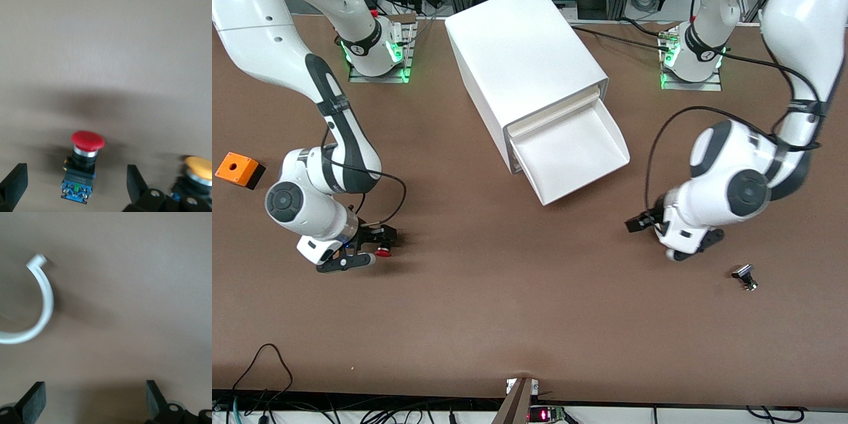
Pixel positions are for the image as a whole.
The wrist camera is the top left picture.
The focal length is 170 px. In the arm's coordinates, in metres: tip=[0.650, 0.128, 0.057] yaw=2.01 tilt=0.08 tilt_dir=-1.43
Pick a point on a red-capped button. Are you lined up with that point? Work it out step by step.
Red-capped button: pixel (83, 164)
Where the gripper would land: (81, 157)
Offset right in the image ~ 0.001 m
Offset up in the image ~ -0.009 m
Image right, in the arm's axes = (cos(yaw), sin(yaw)) = (cos(2.01), sin(2.01)) = (-0.425, 0.905)
Image up, in the arm's axes = (-sin(yaw), cos(yaw)) = (-0.905, -0.425)
Move = offset right * image right + offset up * image up = 0.001 * (-0.425, 0.905) + (-0.009) * (-0.905, -0.425) = (0.008, 0.005) m
Goal = tip + move = (0.650, 0.128) + (0.008, 0.005) = (0.658, 0.133) m
Distance to move = sqrt(0.008**2 + 0.005**2) = 0.009 m
Lined up (within 0.02 m)? 0.009 < 0.02, so yes
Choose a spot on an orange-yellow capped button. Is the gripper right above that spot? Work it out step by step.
Orange-yellow capped button: pixel (202, 171)
Where the gripper would land: (81, 157)
Offset right in the image ~ 0.133 m
Offset up in the image ~ -0.016 m
Image right, in the arm's axes = (cos(yaw), sin(yaw)) = (cos(2.01), sin(2.01)) = (-0.425, 0.905)
Image up, in the arm's axes = (-sin(yaw), cos(yaw)) = (-0.905, -0.425)
Move = offset right * image right + offset up * image up = 0.133 * (-0.425, 0.905) + (-0.016) * (-0.905, -0.425) = (-0.042, 0.127) m
Goal = tip + move = (0.650, 0.128) + (-0.042, 0.127) = (0.608, 0.255) m
Distance to move = sqrt((-0.042)**2 + 0.127**2) = 0.134 m
Lined up (within 0.02 m)? 0.134 >= 0.02, so no
